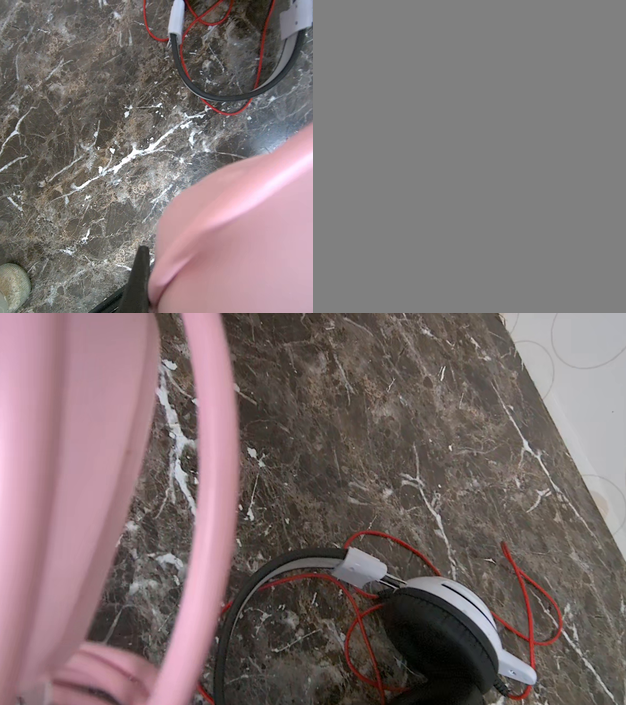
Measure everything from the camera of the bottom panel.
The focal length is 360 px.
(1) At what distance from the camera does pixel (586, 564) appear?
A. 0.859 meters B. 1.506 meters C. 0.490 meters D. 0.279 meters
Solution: C
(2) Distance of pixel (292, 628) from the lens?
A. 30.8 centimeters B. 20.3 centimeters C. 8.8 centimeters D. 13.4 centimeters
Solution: A
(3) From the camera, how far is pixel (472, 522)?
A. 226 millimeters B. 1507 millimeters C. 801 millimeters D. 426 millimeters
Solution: D
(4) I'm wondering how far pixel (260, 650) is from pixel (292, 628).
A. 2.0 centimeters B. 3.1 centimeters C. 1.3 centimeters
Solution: B
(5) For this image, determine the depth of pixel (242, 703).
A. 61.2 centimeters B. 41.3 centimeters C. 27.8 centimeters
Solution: C
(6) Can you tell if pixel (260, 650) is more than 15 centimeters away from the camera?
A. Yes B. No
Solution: A
